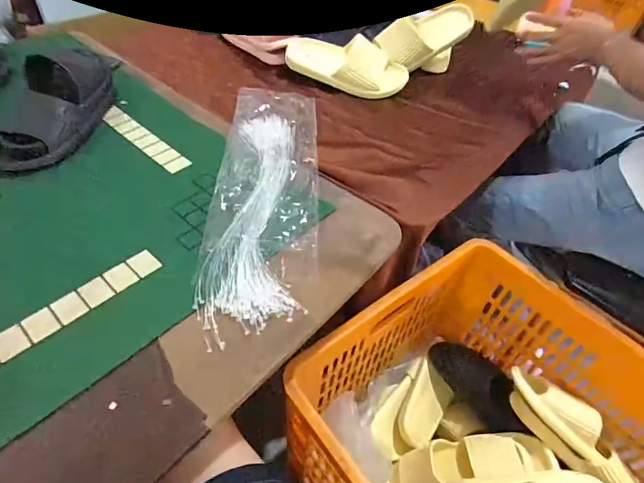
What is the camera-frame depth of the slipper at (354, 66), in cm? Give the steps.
Opposite edges: (291, 38), (406, 84)
Real size across the view ≈ 26.7 cm
Size in the image = sqrt((406 - 291)^2 + (84 - 38)^2) = 124 px
Focal length ≈ 400 px
Distance from the camera = focal length * real size / size in the image = 400 * 26.7 / 124 = 86.1 cm
